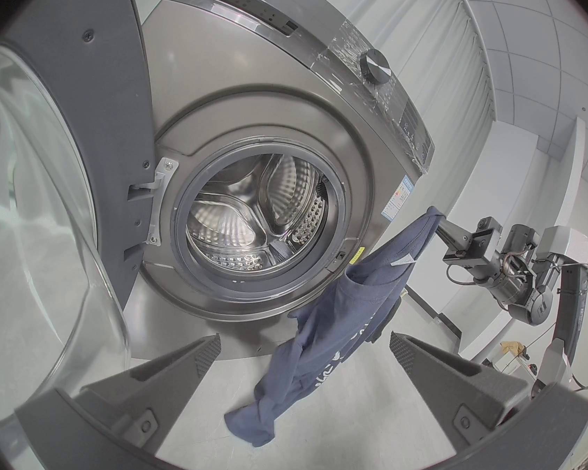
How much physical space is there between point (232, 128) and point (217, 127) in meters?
0.019

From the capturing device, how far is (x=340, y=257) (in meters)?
0.432

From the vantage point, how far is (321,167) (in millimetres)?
281

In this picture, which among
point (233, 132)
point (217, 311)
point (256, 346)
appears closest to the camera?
point (233, 132)

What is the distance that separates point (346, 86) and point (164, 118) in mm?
246

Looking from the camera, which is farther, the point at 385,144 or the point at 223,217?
the point at 223,217

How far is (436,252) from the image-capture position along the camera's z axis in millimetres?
1952

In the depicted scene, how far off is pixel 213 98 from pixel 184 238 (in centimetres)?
19.8

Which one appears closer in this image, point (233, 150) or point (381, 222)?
point (233, 150)

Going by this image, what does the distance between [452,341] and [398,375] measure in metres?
1.606

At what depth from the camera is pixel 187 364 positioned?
61mm

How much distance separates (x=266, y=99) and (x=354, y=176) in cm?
20.4

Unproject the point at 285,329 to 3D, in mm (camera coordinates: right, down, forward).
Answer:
(-26, 283, 502)

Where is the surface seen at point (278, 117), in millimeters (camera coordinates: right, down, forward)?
(-22, -161, 224)

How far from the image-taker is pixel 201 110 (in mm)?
181

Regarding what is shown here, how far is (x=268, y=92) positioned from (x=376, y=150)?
0.697 feet

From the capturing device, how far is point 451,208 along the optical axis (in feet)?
6.156

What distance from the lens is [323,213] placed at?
0.394 m

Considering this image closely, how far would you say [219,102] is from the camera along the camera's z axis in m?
0.184

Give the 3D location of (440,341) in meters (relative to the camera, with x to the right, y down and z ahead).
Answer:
(1.496, 1.077, 1.330)

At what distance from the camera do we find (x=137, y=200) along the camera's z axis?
150 mm

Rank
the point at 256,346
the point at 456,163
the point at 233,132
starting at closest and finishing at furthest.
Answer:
1. the point at 233,132
2. the point at 256,346
3. the point at 456,163

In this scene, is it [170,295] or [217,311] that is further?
[217,311]
